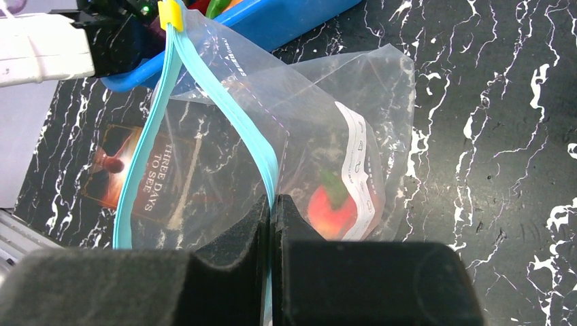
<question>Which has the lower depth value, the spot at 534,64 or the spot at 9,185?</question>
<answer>It's the spot at 534,64.</answer>
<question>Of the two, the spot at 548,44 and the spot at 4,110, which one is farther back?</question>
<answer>The spot at 4,110 lies farther out.</answer>
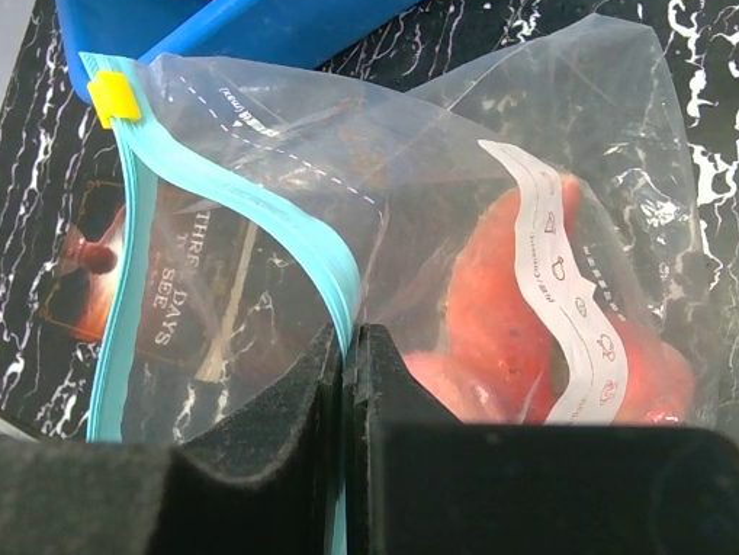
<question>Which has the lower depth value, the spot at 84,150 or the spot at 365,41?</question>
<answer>It's the spot at 365,41.</answer>
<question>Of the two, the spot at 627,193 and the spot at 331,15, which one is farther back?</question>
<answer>The spot at 331,15 lies farther out.</answer>
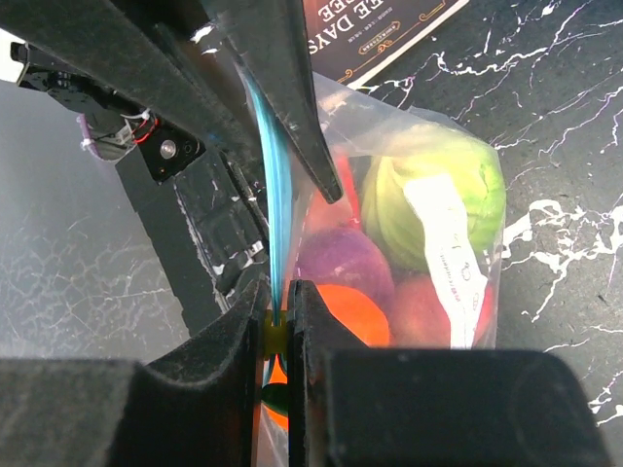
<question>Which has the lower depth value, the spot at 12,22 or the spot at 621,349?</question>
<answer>It's the spot at 12,22.</answer>
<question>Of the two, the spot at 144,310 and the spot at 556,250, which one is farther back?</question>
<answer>The spot at 144,310 lies farther out.</answer>
